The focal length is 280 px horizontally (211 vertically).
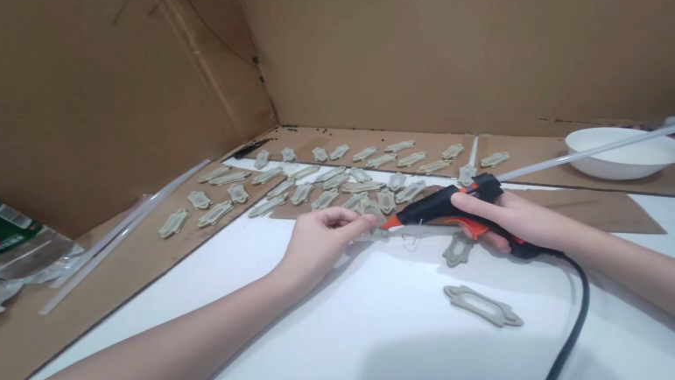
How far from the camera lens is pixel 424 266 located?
0.869 ft

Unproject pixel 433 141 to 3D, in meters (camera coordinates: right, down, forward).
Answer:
(0.172, -0.115, 0.482)

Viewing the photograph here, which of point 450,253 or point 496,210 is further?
point 450,253

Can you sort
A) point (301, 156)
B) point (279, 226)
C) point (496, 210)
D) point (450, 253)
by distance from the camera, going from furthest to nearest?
point (301, 156)
point (279, 226)
point (450, 253)
point (496, 210)

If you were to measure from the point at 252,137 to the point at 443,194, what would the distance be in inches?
18.90

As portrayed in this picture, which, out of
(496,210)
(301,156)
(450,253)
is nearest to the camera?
(496,210)

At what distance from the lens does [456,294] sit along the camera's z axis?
22.9 cm

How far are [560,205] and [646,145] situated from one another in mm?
131

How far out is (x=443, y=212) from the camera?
0.254m

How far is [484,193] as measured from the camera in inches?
9.23

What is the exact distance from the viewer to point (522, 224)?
0.212 m

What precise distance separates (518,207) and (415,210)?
0.292 ft

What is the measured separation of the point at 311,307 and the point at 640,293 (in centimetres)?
25.3

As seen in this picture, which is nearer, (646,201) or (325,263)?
(325,263)

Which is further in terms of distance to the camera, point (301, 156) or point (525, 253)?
point (301, 156)

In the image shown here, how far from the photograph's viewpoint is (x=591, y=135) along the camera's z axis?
0.324 metres

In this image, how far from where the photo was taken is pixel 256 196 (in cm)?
42.0

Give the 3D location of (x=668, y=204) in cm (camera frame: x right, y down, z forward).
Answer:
(36.8, 2.1, 27.2)

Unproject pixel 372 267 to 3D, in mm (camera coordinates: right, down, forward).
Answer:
(35, 104, 275)

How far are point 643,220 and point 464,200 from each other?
22.0 cm

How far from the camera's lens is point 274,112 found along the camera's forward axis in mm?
654

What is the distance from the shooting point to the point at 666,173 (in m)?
0.311

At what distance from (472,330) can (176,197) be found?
1.432 ft
